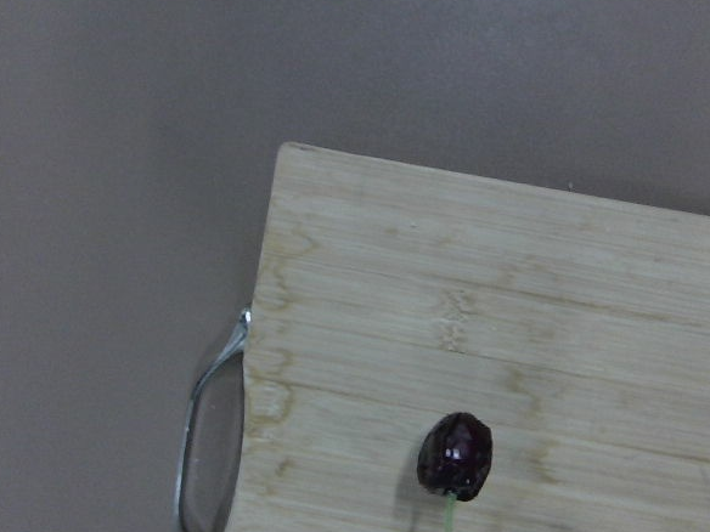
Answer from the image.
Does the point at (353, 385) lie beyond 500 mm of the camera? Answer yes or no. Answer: No
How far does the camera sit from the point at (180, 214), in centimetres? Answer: Somewhere near 22.5 cm.
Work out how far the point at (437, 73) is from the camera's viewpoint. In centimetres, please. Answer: 22.0 cm, roughly.
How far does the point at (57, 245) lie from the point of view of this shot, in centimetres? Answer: Depth: 22.7 cm.
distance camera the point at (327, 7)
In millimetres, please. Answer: 220 mm from the camera.
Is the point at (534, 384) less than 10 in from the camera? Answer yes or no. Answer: Yes
